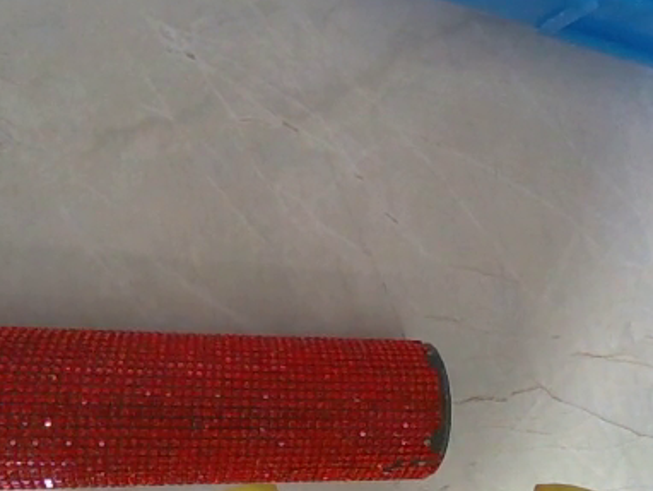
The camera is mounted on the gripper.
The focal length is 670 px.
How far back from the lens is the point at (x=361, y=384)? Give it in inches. 6.7 in, roughly.
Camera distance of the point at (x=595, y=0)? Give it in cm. About 14.6 cm from the camera.
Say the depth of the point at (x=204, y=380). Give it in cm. Maybe 16.4 cm.
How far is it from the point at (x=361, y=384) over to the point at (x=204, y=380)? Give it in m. Around 0.039 m, point to point.
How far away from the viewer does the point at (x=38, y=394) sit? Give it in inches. Around 6.2 in.
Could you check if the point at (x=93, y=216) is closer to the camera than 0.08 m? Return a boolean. False
